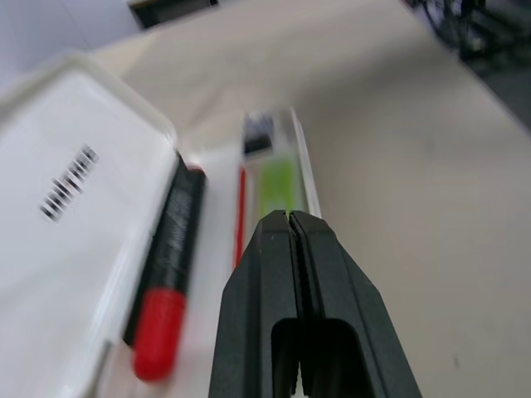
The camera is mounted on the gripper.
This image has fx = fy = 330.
**The red marker at <158, 335> — how wide is it in reality?**
Something like 0.017 m.

**How far from the camera would you say the red marker at <158, 335> is?**
It's roughly 0.132 m from the lens.

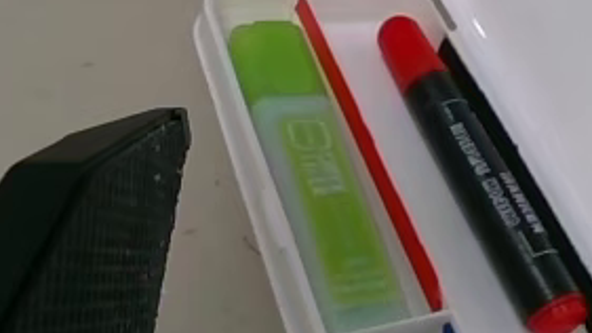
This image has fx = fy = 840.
**The green highlighter — how wide is it in reality?**
Something like 0.024 m.

**How far from the camera would you say the marker at <517, 241> is?**
It's roughly 0.236 m from the lens.

